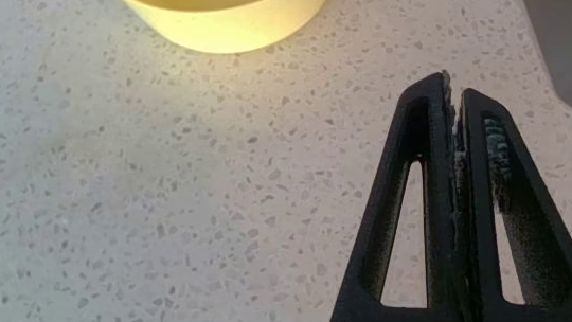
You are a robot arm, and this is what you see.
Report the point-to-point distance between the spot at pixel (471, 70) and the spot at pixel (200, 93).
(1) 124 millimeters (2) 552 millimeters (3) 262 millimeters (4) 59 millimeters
1
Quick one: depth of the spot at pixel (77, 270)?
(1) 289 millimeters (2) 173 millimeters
1
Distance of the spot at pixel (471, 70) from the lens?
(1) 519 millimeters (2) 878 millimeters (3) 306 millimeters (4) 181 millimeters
3
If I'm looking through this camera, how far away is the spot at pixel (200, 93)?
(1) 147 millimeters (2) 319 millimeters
2
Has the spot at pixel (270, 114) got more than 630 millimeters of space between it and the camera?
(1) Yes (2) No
2
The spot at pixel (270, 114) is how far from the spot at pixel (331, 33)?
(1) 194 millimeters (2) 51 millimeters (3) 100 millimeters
2
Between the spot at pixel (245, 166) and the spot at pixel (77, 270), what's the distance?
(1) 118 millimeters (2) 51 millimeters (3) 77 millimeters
3
